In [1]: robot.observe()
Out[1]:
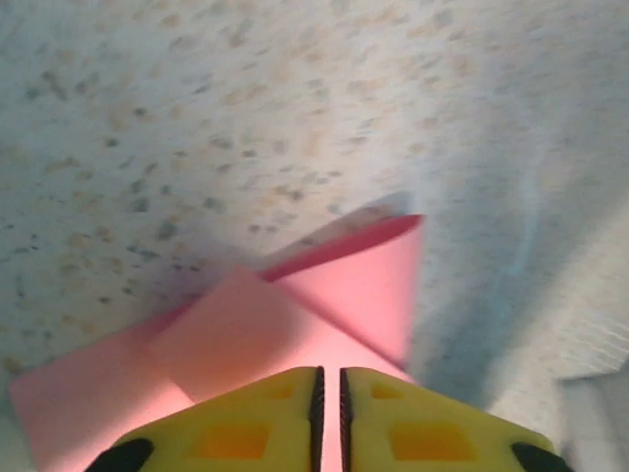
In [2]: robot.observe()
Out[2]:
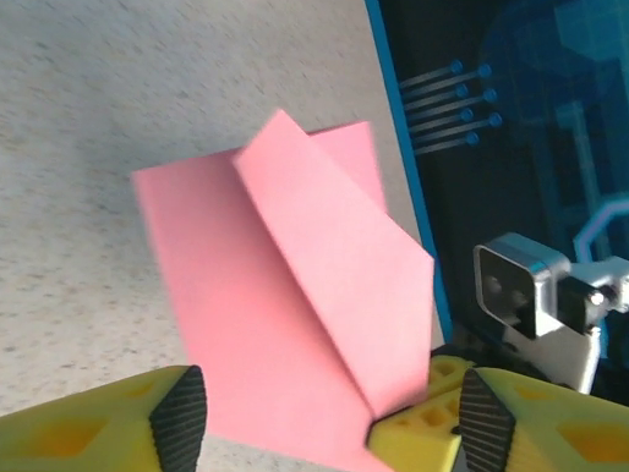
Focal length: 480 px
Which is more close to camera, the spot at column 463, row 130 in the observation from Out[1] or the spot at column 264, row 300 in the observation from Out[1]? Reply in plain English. Closer: the spot at column 264, row 300 in the observation from Out[1]
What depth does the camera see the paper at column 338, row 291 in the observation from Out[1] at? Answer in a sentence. It's roughly 12.0 cm from the lens.
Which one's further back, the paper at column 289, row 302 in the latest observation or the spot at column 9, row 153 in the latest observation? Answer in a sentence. The more distant is the spot at column 9, row 153 in the latest observation.
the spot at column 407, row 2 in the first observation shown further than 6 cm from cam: yes
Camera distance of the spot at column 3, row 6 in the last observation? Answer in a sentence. It's about 27.6 cm away.
